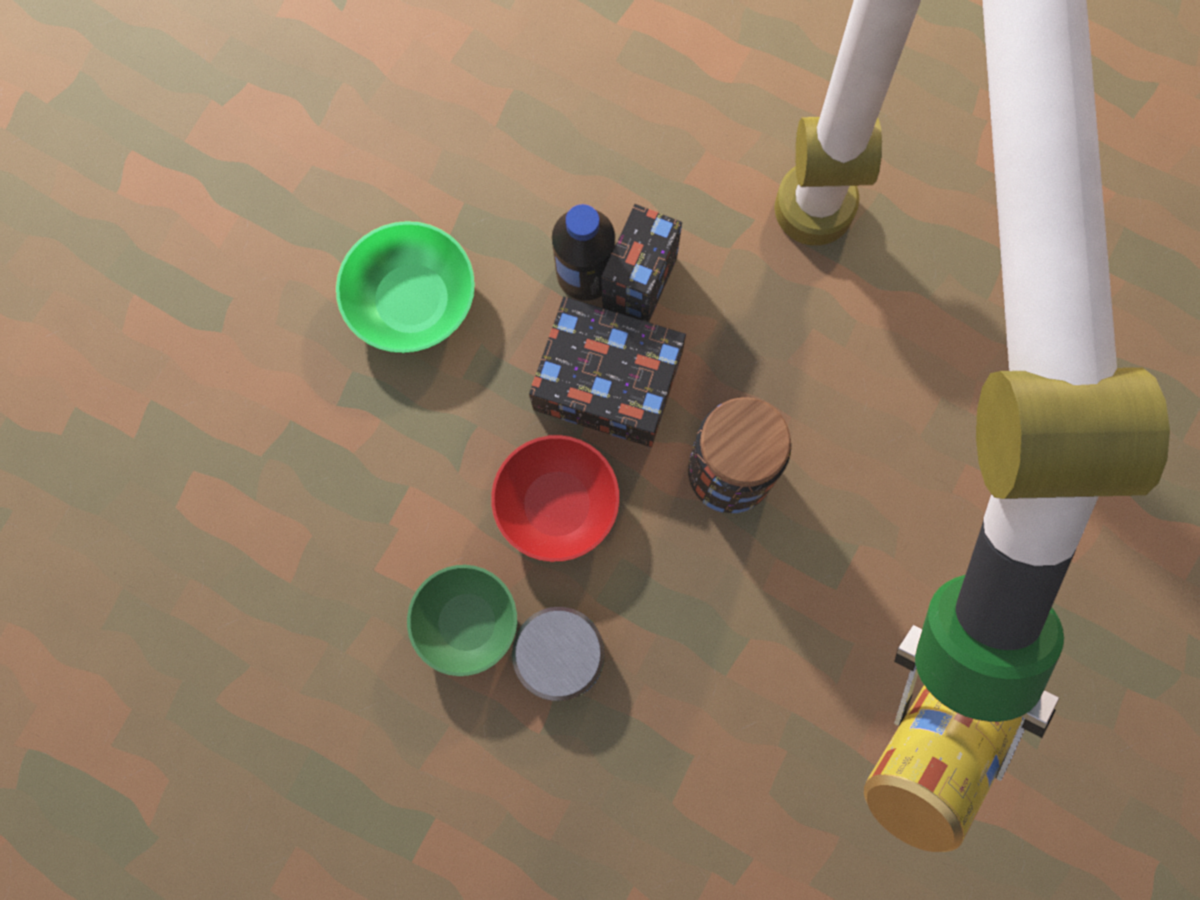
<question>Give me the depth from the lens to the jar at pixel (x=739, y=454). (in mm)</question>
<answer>951 millimeters.</answer>
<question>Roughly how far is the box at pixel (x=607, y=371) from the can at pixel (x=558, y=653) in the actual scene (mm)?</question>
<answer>266 millimeters.</answer>
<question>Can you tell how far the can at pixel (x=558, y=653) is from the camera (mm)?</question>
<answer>1017 millimeters.</answer>
